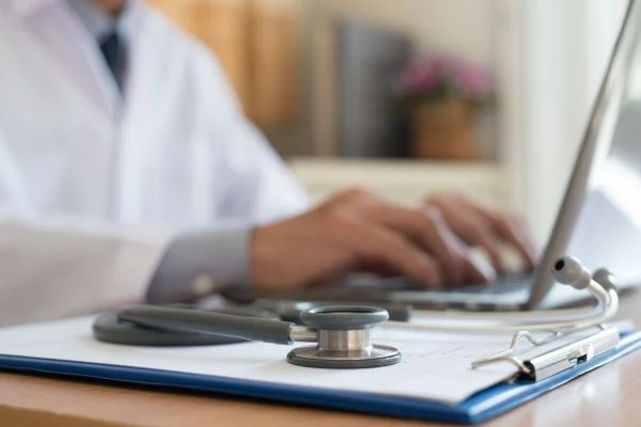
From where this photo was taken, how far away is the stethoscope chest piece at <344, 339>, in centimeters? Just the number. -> 62.1
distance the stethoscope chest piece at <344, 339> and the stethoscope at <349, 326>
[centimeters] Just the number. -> 1.3
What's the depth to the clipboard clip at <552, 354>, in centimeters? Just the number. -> 60.5
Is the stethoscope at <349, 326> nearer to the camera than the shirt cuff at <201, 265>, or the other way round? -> stethoscope
